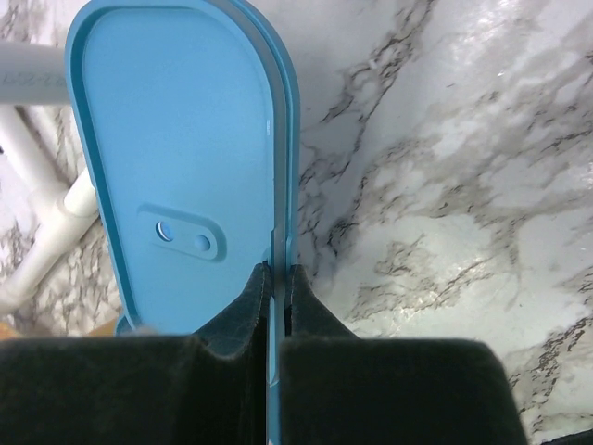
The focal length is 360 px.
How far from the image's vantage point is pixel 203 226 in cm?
15.2

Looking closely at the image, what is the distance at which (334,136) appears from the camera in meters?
0.198

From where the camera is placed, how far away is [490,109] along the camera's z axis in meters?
0.160

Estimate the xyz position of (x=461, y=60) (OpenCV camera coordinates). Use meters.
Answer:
(0.072, -0.073, 0.160)

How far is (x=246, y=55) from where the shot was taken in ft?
0.378

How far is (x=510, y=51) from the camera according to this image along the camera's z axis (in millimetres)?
150

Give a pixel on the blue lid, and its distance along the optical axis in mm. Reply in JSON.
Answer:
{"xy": [176, 167], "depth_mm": 148}

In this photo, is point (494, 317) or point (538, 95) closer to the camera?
point (538, 95)

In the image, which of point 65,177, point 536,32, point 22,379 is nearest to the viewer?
point 22,379

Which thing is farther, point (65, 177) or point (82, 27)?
point (65, 177)

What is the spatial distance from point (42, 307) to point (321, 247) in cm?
40.5

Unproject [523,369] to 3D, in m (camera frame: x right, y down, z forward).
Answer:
(0.116, 0.075, 0.187)

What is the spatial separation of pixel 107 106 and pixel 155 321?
4.52 inches

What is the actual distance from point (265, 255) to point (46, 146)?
0.303 metres

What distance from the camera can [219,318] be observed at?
90mm

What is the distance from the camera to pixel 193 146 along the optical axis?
0.140m

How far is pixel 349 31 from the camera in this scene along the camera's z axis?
0.586 feet

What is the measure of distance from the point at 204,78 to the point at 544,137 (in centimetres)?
14.1
